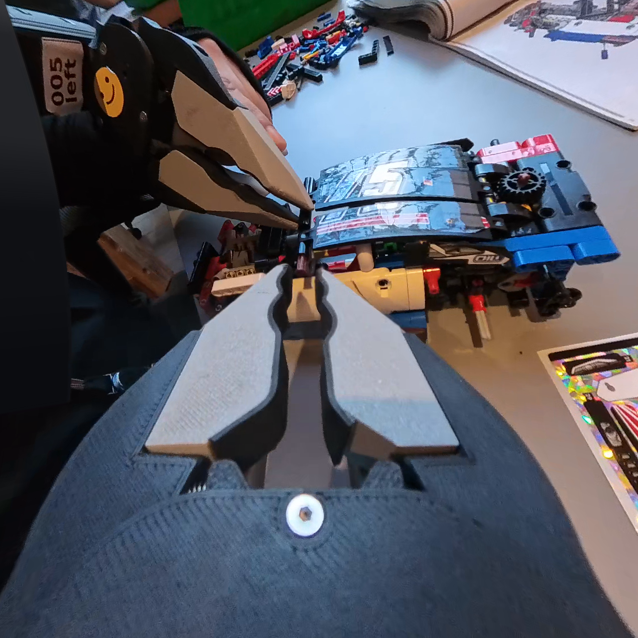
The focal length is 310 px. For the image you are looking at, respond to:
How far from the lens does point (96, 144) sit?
0.827ft

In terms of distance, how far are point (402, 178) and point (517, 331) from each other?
107 mm

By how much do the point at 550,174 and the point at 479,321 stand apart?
8.5cm

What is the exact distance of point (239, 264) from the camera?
0.214 meters

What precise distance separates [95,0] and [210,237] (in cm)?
97.7

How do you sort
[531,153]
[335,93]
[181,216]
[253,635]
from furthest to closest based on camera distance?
[335,93] → [181,216] → [531,153] → [253,635]

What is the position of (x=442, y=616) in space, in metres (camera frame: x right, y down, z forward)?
(0.016, 0.038, 0.043)

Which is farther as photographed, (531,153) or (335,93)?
(335,93)

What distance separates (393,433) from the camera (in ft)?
0.226

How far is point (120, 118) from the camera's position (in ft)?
0.585

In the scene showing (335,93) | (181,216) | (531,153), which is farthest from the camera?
(335,93)

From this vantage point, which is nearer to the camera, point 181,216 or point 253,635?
point 253,635

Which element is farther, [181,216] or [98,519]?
[181,216]

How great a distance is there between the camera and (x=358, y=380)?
81 mm

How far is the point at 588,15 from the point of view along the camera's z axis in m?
0.292

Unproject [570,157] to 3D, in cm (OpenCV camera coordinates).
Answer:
(18.0, -11.7, 22.7)

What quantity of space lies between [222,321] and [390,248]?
99 mm

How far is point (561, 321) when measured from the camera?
0.579ft

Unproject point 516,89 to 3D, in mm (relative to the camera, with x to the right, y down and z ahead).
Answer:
(177, -208, 278)

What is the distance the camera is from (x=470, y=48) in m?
0.319

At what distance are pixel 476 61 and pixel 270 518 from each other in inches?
17.23

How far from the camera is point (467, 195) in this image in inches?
6.27

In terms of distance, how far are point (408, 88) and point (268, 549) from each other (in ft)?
1.355
